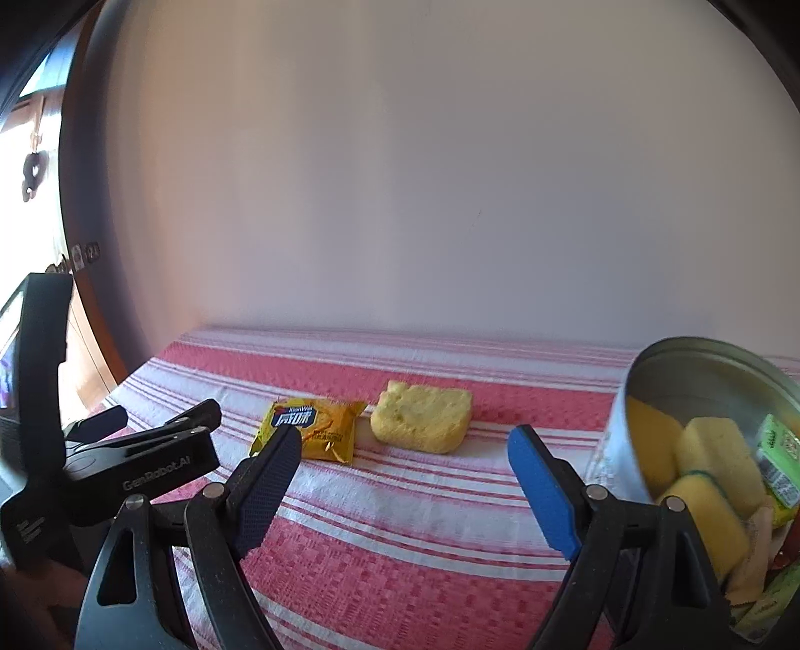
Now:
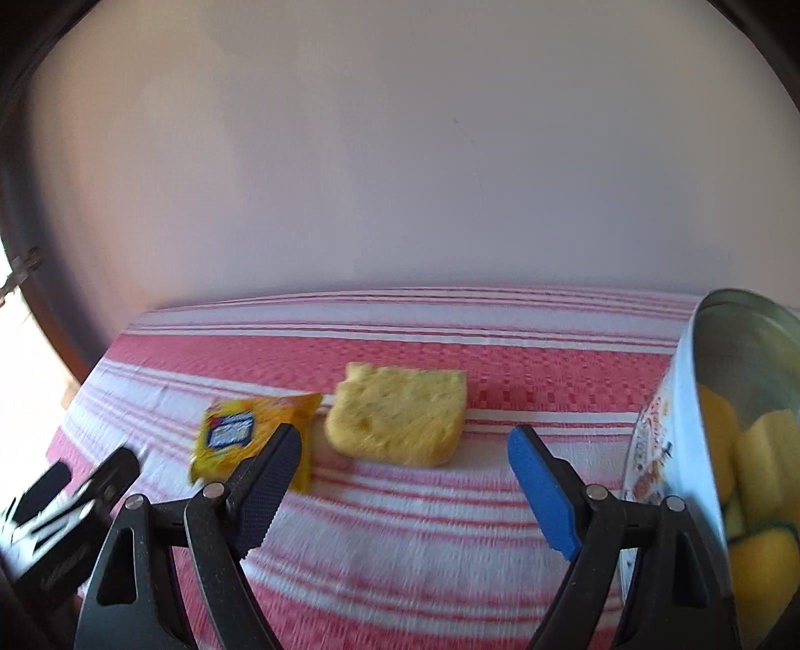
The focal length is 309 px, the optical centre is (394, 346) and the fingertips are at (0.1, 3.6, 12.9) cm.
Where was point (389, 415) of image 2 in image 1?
[416, 413]
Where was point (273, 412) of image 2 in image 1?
[331, 407]
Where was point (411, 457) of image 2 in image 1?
[428, 442]
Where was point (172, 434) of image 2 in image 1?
[232, 421]
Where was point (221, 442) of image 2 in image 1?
[285, 423]
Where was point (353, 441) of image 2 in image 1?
[390, 427]
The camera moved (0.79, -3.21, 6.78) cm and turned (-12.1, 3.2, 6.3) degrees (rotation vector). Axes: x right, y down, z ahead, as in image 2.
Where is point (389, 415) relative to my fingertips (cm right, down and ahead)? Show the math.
Same point in image 1: (416, 413)
Lens distortion: small
Without the rotation = (416, 413) rotated by (12.1, -3.2, -6.3) degrees = (402, 345)
Shift in y = 345 - 415 = -70 px
Pixels from centre = 345 - 346 = -1 px
Depth = (focal length × move down - pixels from centre × move ahead) / shift = (309 × (-3.21) - (-1) × 6.78) / (-70) = (-991.89 - (-6.78)) / (-70) = -985.11 / (-70) = 14.1 cm
Right of the camera = (x - centre x) × depth / focal length = (389 - 394) × 14.1 / 309 = -0.2 cm
Down from the camera = (y - centre y) × depth / focal length = (415 - 346) × 14.1 / 309 = 3.1 cm
From the fingertips = (right, down, depth) - fingertips = (-0.2, 3.1, 14.1) - (0.1, 3.6, 12.9) = (-0.3, -0.5, 1.2) cm
If I closed now, would that point be between the fingertips? maybe
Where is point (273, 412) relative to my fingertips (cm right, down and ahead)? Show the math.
Same point in image 1: (331, 407)
Lens distortion: small
Without the rotation = (331, 407) rotated by (12.1, -3.2, -6.3) degrees = (318, 349)
Shift in y = 349 - 412 = -63 px
Pixels from centre = 349 - 346 = 3 px
Depth = (focal length × move down - pixels from centre × move ahead) / shift = (309 × (-3.21) - 3 × 6.78) / (-63) = (-991.89 - 20.34) / (-63) = -1012.23 / (-63) = 16.1 cm
Right of the camera ≈ -6.7 cm
Down from the camera ≈ 3.6 cm
From the fingertips = (right, down, depth) - fingertips = (-6.7, 3.6, 16.1) - (0.1, 3.6, 12.9) = (-6.8, 0.0, 3.2) cm
If I closed now, would that point be between the fingertips? no
